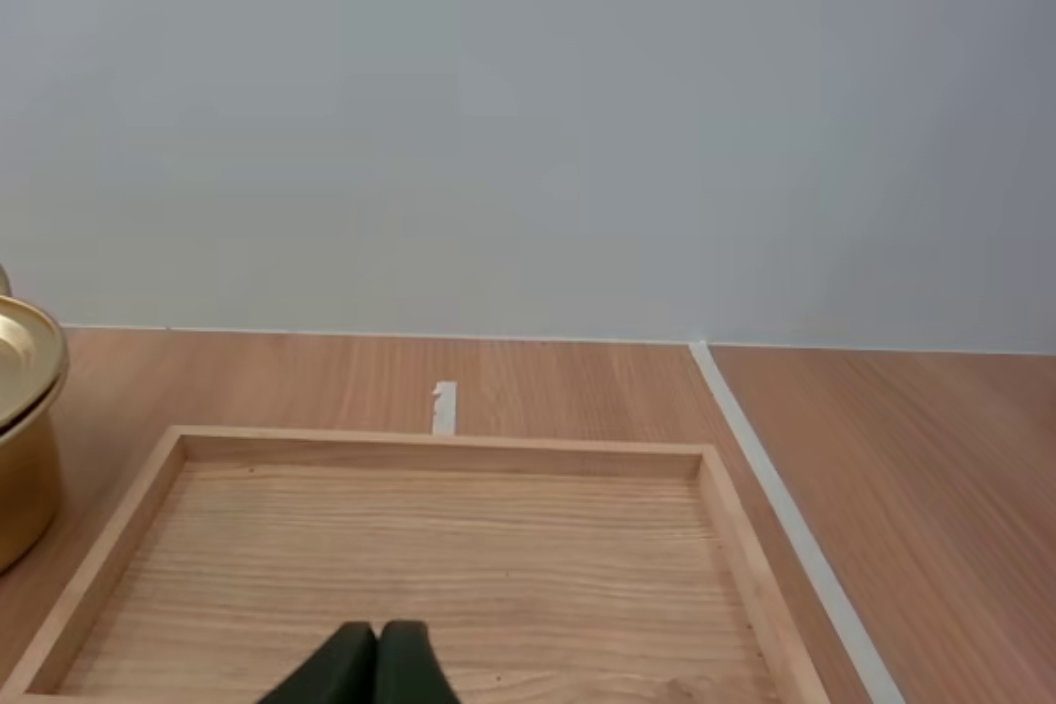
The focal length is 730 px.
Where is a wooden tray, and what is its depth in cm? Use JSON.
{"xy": [592, 584], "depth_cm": 29.1}
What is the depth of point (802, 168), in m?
0.412
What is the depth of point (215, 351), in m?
0.460
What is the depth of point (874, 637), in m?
0.282
